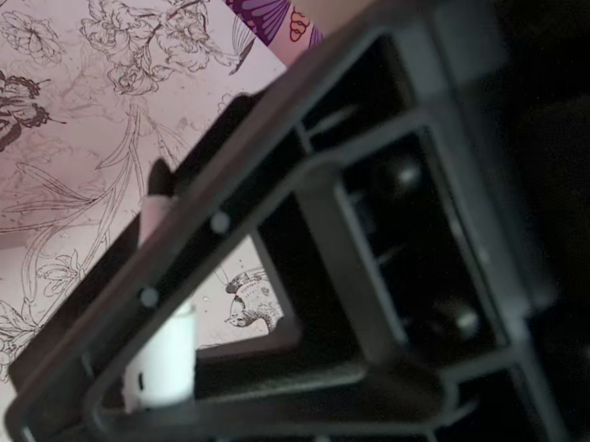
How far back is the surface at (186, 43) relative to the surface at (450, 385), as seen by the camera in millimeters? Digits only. 437
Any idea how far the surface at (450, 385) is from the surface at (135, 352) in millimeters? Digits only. 46
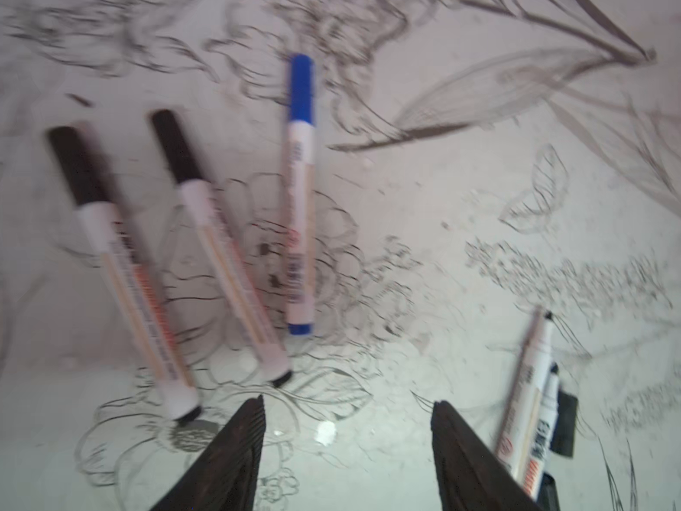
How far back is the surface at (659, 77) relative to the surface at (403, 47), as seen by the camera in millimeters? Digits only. 42
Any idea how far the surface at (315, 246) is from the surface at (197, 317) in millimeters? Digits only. 68
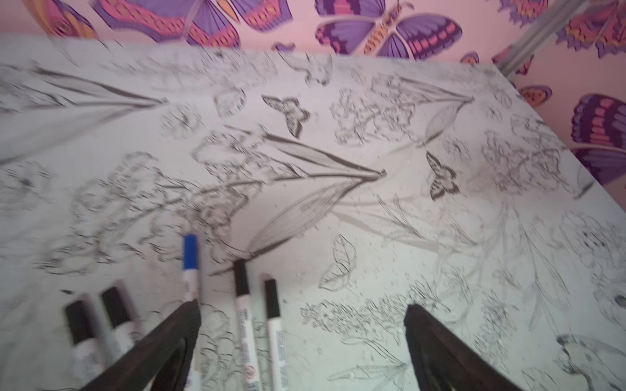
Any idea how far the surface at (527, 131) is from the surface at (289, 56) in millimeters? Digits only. 522
